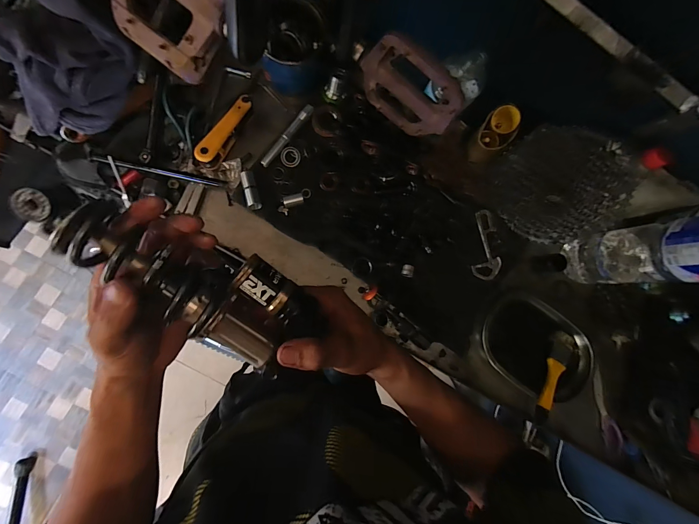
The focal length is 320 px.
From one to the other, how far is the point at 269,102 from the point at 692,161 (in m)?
0.663

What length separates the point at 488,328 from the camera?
1.846 ft

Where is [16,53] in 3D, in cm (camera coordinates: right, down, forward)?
(-39.5, -24.7, 38.3)

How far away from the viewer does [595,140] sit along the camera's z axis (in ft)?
1.515

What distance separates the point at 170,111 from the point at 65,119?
0.128 meters

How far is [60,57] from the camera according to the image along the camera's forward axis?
1.293 ft

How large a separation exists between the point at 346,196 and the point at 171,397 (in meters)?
1.117

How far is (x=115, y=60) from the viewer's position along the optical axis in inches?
16.33

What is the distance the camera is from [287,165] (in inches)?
21.30

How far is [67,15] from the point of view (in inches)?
15.56

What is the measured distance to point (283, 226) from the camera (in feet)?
1.764

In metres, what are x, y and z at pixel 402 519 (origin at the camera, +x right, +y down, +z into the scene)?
(0.037, 0.183, 0.230)

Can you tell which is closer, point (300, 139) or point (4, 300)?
point (300, 139)

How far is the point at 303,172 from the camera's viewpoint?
54.6 centimetres

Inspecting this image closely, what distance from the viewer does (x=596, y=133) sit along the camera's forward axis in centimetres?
45.7

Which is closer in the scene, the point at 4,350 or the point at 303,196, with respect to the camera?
the point at 303,196

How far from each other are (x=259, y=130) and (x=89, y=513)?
0.519m

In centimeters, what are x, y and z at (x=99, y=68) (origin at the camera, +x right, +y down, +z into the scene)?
(-31.6, -24.4, 40.8)

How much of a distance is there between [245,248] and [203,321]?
29.0 centimetres

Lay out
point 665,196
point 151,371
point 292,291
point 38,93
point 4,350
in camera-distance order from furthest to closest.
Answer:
point 4,350 > point 665,196 > point 38,93 > point 151,371 > point 292,291

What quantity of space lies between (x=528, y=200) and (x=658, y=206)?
24.2 cm

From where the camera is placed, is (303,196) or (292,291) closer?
(292,291)

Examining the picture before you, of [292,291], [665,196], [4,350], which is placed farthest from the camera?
[4,350]
